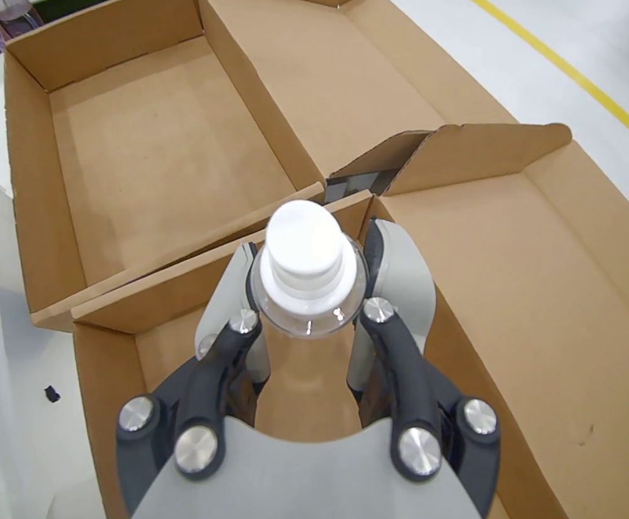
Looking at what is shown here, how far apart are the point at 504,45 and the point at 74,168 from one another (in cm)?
173.0

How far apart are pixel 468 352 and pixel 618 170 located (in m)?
1.389

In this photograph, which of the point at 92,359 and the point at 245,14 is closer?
the point at 92,359

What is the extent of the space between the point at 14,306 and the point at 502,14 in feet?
6.732

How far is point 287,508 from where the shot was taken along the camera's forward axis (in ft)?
0.170

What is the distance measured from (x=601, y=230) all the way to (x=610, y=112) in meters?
1.411

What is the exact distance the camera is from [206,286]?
221 mm

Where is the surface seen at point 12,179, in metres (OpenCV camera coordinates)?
(-0.233, -0.061, 0.218)

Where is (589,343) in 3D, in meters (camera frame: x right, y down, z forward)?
(0.199, 0.061, 0.203)

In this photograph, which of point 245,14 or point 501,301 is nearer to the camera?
point 501,301

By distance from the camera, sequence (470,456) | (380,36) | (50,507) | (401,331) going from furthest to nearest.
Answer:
(380,36)
(50,507)
(401,331)
(470,456)

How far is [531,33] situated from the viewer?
1.283 meters

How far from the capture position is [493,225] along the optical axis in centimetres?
23.0

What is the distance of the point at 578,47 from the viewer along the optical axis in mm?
1249

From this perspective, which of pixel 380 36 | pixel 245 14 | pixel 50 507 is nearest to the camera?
pixel 50 507

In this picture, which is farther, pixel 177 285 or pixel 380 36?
pixel 380 36

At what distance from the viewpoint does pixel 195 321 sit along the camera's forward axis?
24.5cm

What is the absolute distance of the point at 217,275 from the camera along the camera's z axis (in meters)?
0.213

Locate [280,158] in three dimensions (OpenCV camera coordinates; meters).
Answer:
(-0.035, -0.098, 0.287)

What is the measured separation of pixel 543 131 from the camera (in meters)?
0.251

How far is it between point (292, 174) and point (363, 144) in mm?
70

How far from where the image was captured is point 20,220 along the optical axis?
0.690 feet

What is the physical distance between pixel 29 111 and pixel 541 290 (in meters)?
0.489
